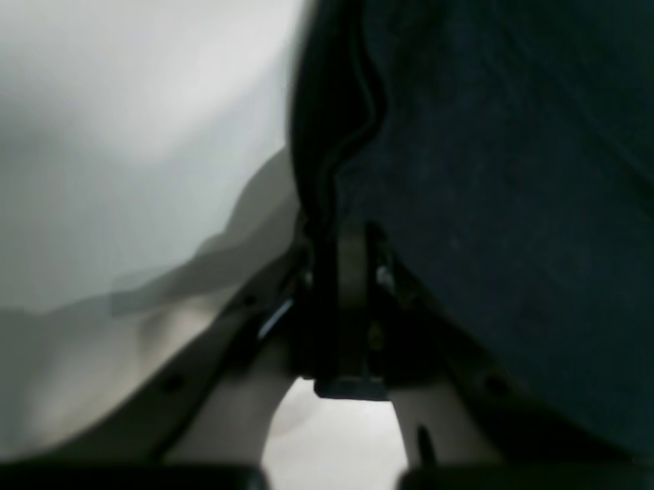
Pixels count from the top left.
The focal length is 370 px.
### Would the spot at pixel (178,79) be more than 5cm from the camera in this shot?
Yes

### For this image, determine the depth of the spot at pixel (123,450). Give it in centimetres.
About 5.0cm

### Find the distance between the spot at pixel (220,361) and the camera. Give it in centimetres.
About 6.7cm

